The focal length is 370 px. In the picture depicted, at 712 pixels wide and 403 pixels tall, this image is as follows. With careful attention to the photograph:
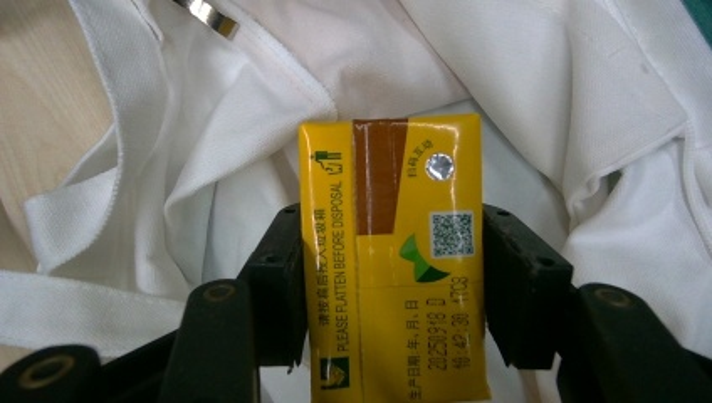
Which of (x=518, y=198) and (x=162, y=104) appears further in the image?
(x=518, y=198)

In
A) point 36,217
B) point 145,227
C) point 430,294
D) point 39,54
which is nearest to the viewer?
point 430,294

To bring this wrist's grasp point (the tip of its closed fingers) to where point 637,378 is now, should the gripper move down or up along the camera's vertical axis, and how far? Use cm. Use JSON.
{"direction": "down", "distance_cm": 1.6}

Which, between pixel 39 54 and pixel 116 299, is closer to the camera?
pixel 116 299

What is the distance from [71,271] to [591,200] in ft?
0.655

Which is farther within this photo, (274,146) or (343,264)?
(274,146)

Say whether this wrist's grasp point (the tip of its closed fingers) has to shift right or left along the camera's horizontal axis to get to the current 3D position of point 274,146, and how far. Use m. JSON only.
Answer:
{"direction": "left", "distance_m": 0.041}

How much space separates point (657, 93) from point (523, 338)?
126mm

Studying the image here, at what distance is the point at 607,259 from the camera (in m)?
0.153

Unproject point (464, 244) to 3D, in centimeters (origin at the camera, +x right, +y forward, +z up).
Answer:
(2.0, 6.7, -0.8)

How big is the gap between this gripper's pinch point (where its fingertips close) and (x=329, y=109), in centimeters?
5.8

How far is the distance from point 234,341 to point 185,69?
13.4 cm

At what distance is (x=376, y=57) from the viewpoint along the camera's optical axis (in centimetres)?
15.9

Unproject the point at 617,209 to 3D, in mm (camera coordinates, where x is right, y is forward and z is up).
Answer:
(107, 148, -3)

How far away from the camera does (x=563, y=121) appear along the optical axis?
16.1 centimetres

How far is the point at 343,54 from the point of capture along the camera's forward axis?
15.6cm

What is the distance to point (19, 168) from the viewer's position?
16.7 centimetres

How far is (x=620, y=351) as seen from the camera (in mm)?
51

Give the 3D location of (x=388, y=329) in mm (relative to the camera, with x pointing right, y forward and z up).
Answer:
(6, 68, -24)

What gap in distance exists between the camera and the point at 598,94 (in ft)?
0.469

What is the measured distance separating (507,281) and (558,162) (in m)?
0.118

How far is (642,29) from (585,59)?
2.3cm

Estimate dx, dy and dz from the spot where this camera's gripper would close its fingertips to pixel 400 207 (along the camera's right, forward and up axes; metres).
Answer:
(-0.001, -0.046, 0.005)

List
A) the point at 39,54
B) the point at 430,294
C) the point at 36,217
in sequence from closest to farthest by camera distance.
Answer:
the point at 430,294 < the point at 36,217 < the point at 39,54

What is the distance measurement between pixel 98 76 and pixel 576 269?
0.236 m

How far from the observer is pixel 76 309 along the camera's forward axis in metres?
0.125

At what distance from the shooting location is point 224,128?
144 millimetres
